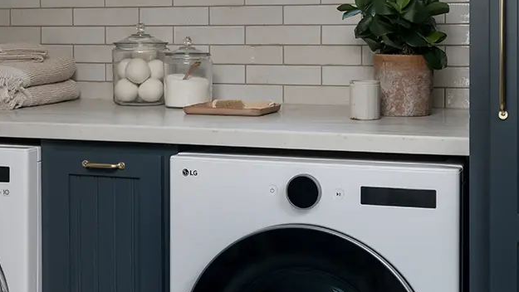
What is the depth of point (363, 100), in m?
2.430
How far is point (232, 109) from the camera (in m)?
2.590
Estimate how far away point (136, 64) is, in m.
2.961
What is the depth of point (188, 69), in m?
2.938
